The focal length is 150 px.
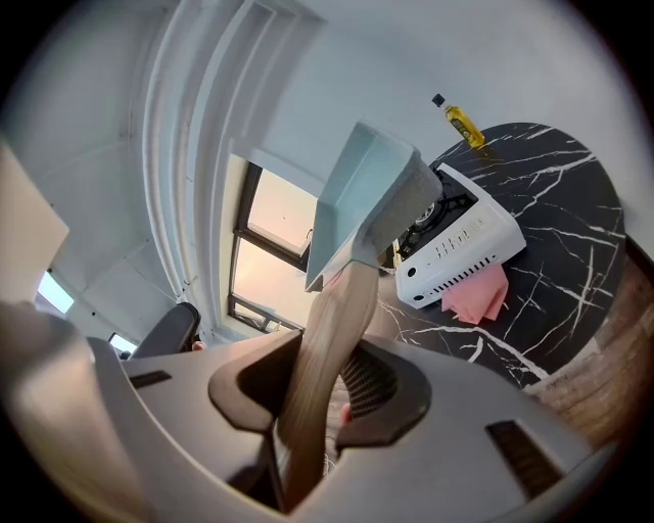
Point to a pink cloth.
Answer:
(478, 297)

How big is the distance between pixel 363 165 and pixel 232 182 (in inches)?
53.72

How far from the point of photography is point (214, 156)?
0.93 m

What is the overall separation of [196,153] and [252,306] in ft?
8.82

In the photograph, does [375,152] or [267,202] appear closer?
[375,152]

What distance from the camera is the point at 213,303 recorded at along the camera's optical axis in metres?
2.51

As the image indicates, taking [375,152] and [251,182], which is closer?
[375,152]

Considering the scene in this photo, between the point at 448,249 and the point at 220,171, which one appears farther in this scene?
the point at 220,171

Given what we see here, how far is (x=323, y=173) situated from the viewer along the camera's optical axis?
37.04 inches

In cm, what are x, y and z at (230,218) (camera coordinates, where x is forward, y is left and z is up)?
(143.2, 98.3, 41.7)

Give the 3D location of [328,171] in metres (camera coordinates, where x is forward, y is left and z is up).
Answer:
(0.925, -0.020, 0.565)

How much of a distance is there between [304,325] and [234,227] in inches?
89.78

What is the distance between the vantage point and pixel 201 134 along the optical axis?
73.0 centimetres

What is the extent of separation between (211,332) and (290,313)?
2435 mm

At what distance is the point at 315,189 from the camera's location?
38.91 inches

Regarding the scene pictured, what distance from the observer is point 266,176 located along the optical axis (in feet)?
4.16

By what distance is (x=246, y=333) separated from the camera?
3.25 meters

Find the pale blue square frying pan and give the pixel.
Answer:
[363, 199]

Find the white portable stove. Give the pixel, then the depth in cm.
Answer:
[461,245], 21.8 cm

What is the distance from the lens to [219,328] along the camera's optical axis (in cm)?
330.8
